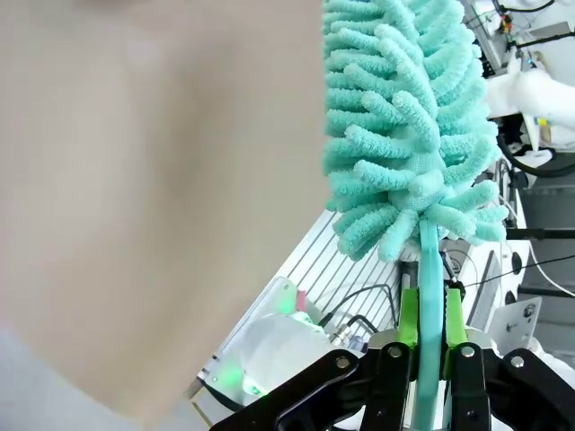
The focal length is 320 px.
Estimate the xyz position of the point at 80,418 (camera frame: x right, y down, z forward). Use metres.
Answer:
(-0.222, 0.195, 0.245)

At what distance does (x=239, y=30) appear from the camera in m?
0.411

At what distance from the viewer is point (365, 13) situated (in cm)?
13.5

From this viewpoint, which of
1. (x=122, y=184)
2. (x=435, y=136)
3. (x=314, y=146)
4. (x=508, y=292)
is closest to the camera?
(x=435, y=136)

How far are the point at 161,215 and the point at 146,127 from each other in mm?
99

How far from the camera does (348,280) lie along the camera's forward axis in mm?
673

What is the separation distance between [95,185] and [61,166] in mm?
42

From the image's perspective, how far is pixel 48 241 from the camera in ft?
0.801

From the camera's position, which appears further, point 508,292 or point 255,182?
point 508,292

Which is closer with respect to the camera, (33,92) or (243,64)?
(33,92)

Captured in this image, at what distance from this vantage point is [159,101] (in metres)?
0.329

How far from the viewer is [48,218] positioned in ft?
0.804

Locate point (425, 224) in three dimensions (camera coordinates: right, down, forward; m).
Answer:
(0.055, -0.003, 0.127)

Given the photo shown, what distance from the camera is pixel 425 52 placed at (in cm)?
13.2

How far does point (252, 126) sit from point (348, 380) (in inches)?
15.41

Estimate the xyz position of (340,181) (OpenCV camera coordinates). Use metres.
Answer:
(0.020, -0.021, 0.135)

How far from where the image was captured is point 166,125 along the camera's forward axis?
1.104ft

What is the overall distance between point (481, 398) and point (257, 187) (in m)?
0.387

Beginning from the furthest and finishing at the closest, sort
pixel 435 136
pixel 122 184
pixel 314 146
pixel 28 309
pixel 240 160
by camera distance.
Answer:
pixel 314 146 > pixel 240 160 > pixel 122 184 > pixel 28 309 > pixel 435 136

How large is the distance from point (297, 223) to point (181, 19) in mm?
334

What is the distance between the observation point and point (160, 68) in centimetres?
32.7

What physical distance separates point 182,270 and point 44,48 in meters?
0.297

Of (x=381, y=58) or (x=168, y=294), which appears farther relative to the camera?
(x=168, y=294)
